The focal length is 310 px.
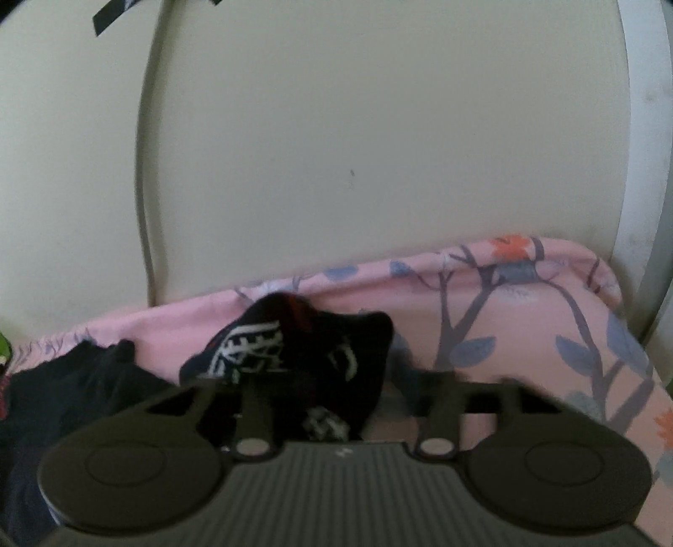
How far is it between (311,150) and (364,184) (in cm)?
2.8

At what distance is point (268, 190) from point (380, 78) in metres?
0.070

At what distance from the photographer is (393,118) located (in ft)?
0.387

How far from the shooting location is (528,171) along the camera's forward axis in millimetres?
130

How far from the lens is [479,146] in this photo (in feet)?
0.409

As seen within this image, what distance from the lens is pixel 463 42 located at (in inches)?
3.83

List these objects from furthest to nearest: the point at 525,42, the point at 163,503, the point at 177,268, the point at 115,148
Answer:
the point at 177,268, the point at 115,148, the point at 525,42, the point at 163,503

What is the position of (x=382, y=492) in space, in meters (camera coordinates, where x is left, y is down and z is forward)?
(-0.007, 0.036, 0.046)

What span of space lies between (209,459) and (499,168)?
156mm

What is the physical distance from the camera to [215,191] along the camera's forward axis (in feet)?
0.443

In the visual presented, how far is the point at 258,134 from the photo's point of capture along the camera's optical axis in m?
0.120

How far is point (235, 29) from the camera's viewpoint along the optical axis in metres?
0.093

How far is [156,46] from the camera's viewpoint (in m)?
0.091

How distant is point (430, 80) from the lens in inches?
4.26

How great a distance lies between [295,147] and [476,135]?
81mm

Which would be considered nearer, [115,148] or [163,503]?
[163,503]

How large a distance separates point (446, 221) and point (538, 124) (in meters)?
0.070

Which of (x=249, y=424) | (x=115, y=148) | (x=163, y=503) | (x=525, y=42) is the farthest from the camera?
(x=115, y=148)

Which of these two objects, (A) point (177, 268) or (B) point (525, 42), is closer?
(B) point (525, 42)

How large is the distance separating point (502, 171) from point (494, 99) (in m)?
0.036

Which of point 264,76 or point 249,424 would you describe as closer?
point 249,424

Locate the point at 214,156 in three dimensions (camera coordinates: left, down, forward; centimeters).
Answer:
(5.8, -5.8, 12.5)

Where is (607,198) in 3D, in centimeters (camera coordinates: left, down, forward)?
(-15.7, -5.2, 13.4)
